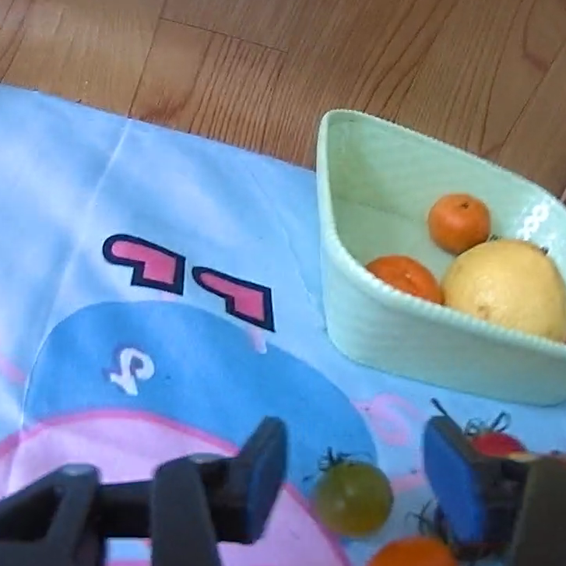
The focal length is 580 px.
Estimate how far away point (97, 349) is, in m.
0.20
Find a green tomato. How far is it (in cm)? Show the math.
Location: (354, 497)
Edge pixels: (314, 487), (392, 509)
Span in the image = sqrt((392 - 314)^2 + (509 - 487)^2) = 81 px
Actual span: about 2.7 cm
Distance from the camera = focal length * actual span / span in the image = 580 * 2.7 / 81 = 19.3 cm
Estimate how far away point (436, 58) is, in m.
0.38
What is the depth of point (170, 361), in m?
0.21
